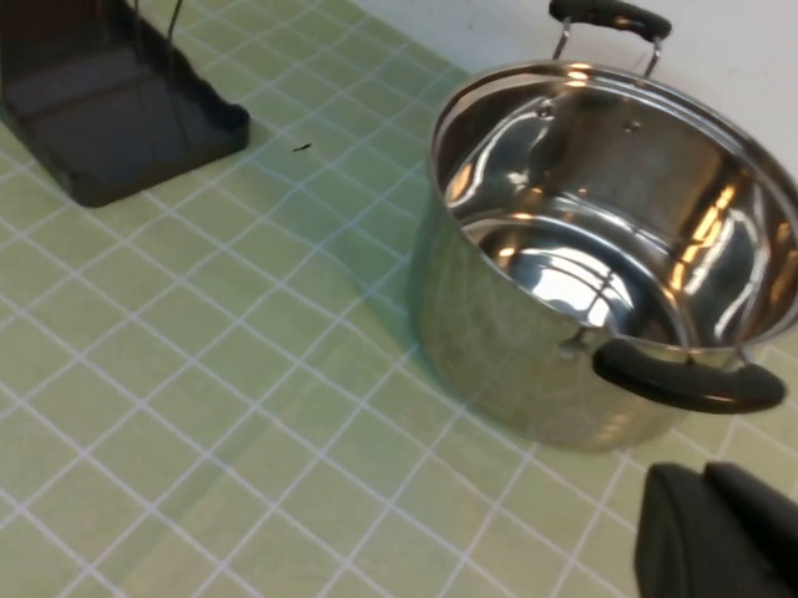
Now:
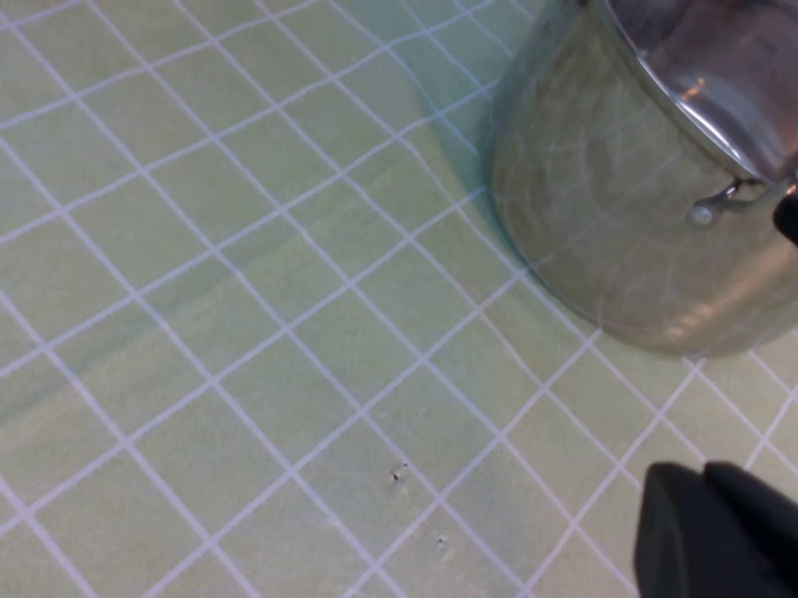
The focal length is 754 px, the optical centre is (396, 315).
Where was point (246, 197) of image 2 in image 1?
[225, 404]
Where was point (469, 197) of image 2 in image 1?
[406, 355]
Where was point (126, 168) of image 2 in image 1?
[128, 405]
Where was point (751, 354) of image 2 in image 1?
[673, 432]
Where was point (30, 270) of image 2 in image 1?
[67, 509]
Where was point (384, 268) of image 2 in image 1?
[346, 434]
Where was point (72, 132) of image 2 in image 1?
[82, 387]
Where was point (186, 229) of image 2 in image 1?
[182, 443]
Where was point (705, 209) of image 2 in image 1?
[566, 350]
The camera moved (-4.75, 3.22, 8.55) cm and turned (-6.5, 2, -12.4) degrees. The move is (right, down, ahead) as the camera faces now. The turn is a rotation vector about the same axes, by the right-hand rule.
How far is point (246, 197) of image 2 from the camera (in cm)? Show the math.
In image 1: (225, 404)
Lens distortion: small
With the camera's turn undone = (225, 404) rotated by (6.5, -2, 12.4) degrees = (192, 277)
Disparity in y = 277 − 197 = 80 px
Pixels from centre = 277 − 315 = -38 px
Depth = (focal length × move down − pixels from centre × move ahead) / disparity = (754 × 3.22 − (-38) × 8.55) / 80 = (2427.88 − (-324.9)) / 80 = 2752.78 / 80 = 34.4 cm
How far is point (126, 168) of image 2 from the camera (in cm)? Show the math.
In image 1: (128, 405)
Lens distortion: small
With the camera's turn undone = (128, 405) rotated by (6.5, -2, 12.4) degrees = (95, 257)
Disparity in y = 257 − 168 = 89 px
Pixels from centre = 257 − 315 = -58 px
Depth = (focal length × move down − pixels from centre × move ahead) / disparity = (754 × 3.22 − (-58) × 8.55) / 89 = (2427.88 − (-495.9)) / 89 = 2923.78 / 89 = 32.9 cm
